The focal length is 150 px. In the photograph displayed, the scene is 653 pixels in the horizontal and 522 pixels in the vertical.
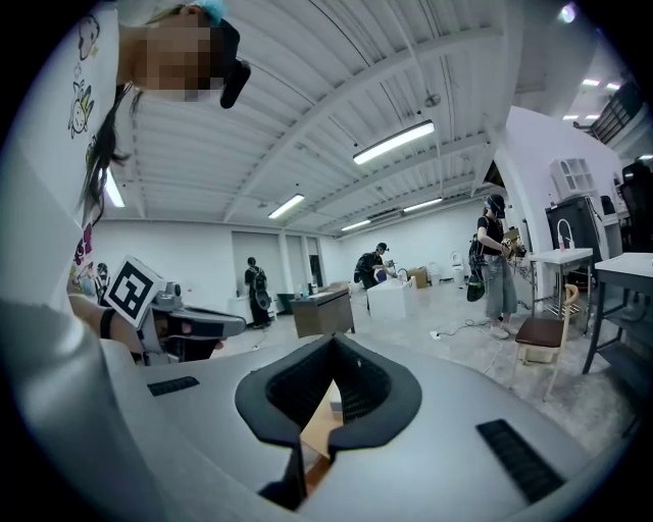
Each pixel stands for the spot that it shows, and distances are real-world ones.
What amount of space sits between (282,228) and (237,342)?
351.9cm

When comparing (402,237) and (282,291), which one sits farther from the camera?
(402,237)

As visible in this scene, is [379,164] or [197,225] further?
[197,225]

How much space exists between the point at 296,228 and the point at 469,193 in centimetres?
591.4

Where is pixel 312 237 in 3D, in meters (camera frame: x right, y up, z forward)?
(-0.752, 0.825, 5.293)

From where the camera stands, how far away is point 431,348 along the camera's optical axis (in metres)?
1.441

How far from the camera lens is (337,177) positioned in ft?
9.678

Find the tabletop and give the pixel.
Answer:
[319, 425]

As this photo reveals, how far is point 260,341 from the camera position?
250.6cm

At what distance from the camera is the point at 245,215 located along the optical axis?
374.4 cm

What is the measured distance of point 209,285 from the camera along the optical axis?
3043 millimetres

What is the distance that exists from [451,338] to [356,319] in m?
1.803

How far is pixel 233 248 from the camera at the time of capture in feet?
12.287

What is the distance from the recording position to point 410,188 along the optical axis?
12.274 feet

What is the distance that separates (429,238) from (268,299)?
531.2 cm

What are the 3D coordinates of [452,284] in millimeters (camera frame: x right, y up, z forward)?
(3642, -751, 4049)

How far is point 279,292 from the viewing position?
4.560m

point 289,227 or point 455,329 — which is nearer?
point 455,329
